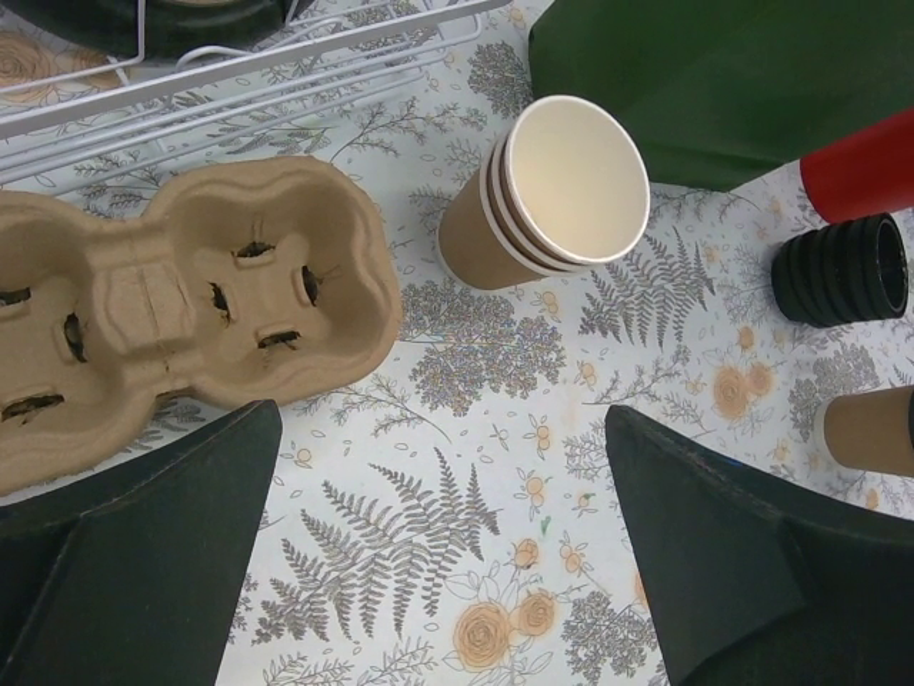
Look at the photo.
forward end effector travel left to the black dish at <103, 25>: 0.195 m.
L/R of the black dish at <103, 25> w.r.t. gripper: Left.
